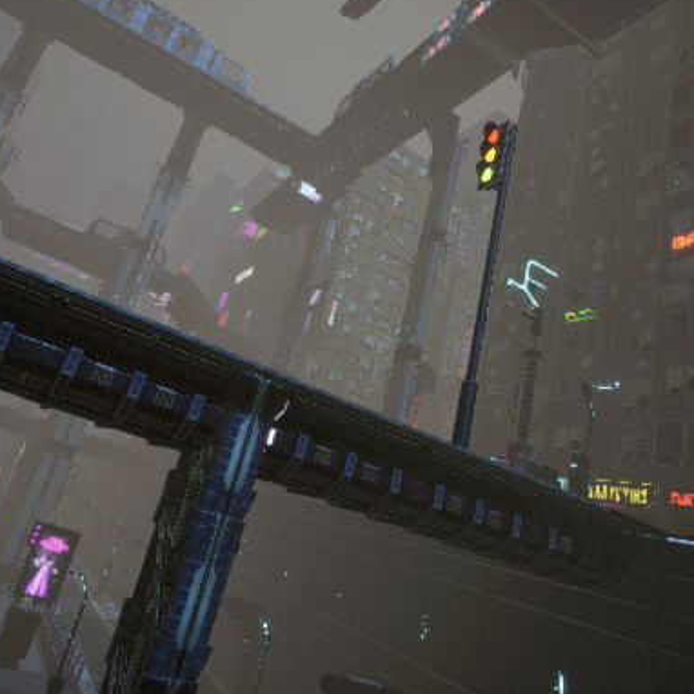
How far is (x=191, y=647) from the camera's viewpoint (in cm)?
1148

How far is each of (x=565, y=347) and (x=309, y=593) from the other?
20.3 meters

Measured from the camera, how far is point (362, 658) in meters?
26.7

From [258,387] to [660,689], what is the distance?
44.8 feet

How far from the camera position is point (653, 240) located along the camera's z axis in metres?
36.1

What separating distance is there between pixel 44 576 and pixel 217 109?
39645 millimetres

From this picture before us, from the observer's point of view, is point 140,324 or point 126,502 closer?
point 140,324

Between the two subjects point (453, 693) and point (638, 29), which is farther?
point (638, 29)

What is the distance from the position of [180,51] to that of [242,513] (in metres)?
46.1

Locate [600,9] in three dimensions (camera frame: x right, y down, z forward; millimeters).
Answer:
(13197, -17926, 31140)

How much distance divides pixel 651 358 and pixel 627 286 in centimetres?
661

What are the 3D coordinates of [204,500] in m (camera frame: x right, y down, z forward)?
(-2.98, 3.09, 11.95)

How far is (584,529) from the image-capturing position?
17.7m

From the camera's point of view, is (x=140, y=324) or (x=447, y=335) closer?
(x=140, y=324)

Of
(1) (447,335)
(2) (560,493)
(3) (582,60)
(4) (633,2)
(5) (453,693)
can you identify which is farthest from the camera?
(1) (447,335)

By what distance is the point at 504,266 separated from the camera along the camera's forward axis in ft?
143

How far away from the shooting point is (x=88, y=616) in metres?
39.2

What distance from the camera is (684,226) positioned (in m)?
33.2

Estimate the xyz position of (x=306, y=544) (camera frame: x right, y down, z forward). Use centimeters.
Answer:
(-249, 1067, 3310)

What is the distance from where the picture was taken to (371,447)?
14188mm

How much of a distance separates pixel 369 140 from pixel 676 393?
30161mm

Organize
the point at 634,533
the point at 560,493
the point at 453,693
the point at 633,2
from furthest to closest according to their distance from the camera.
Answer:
the point at 633,2 > the point at 453,693 > the point at 634,533 > the point at 560,493

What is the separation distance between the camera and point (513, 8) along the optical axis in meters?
33.0
